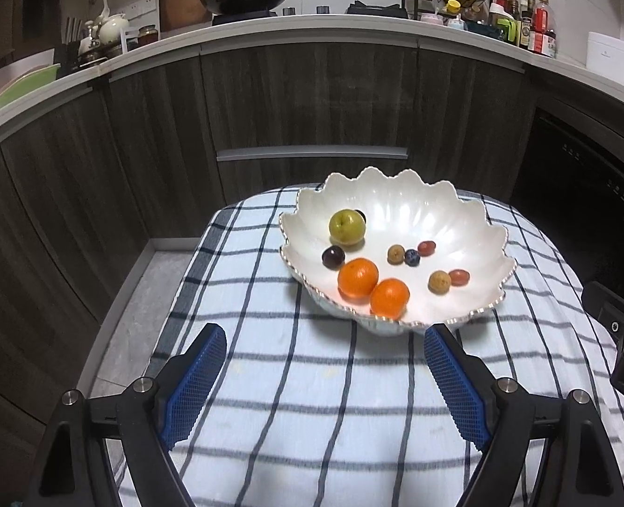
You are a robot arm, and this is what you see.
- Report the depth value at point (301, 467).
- 18.9 centimeters
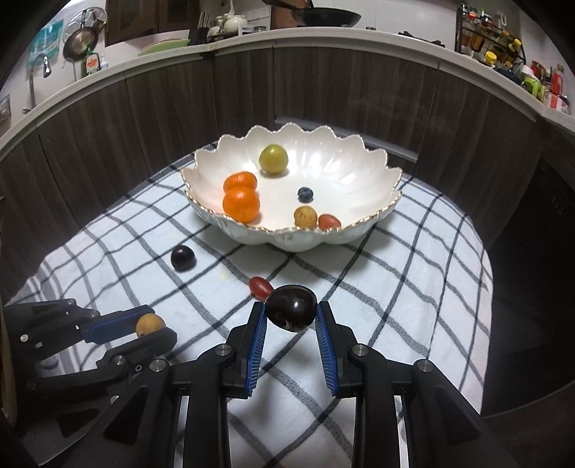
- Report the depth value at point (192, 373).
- 6.2 centimeters
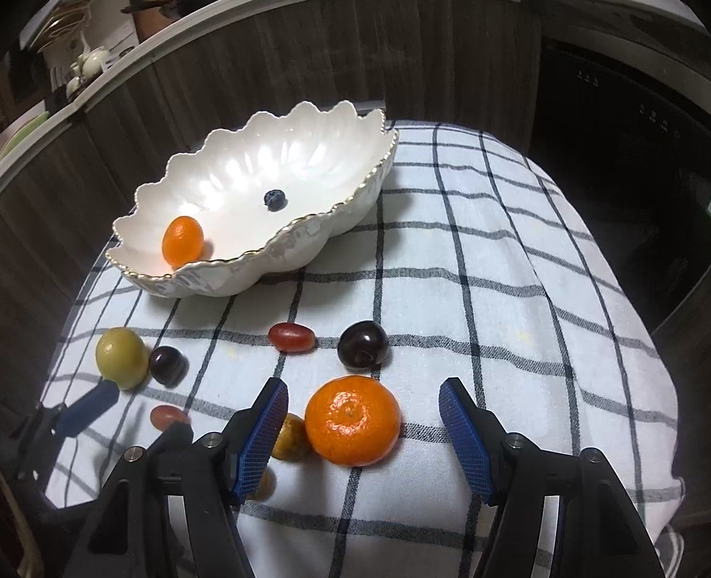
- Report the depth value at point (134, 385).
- 16.6 centimeters
